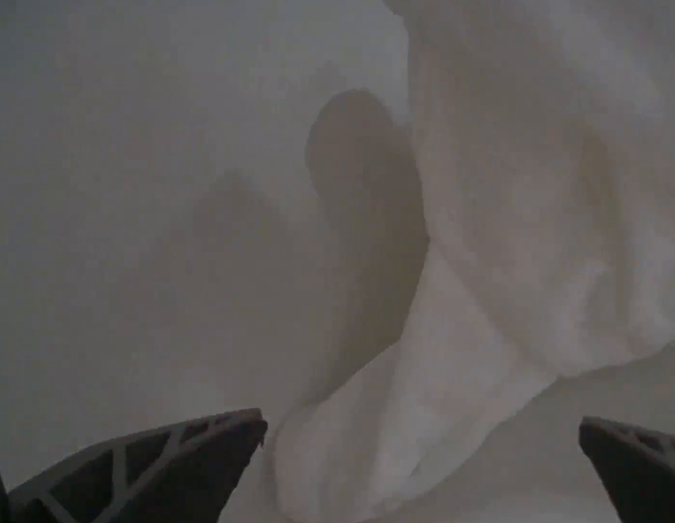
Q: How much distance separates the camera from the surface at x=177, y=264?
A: I'd say 42.3 centimeters.
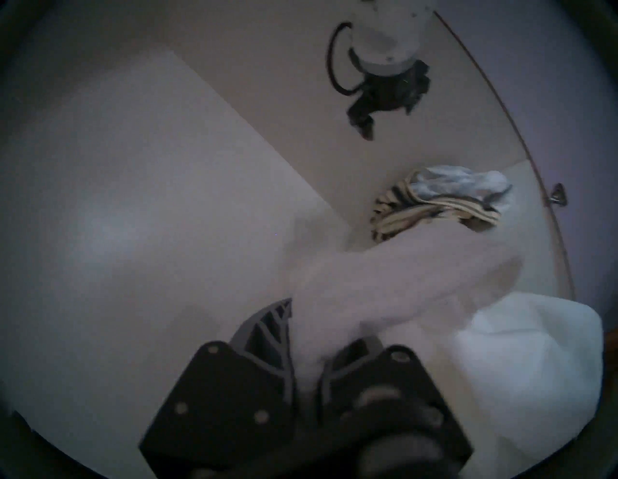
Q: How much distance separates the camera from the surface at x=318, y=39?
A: I'd say 43.6 centimeters.
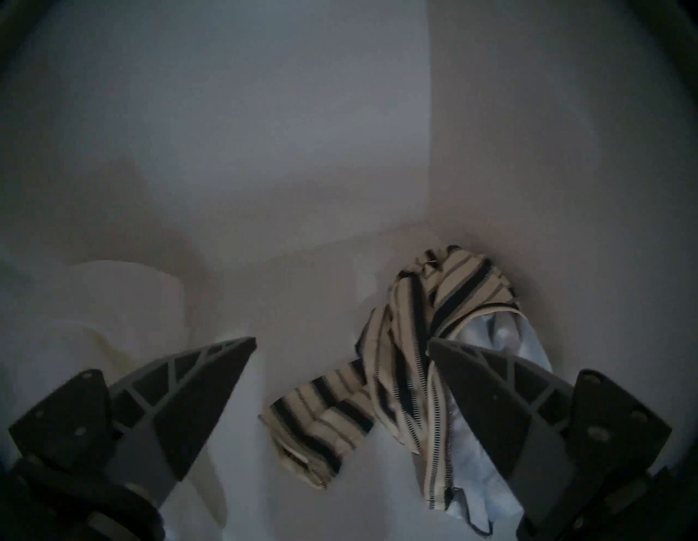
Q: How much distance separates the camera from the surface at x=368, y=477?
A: I'd say 24.9 centimeters.
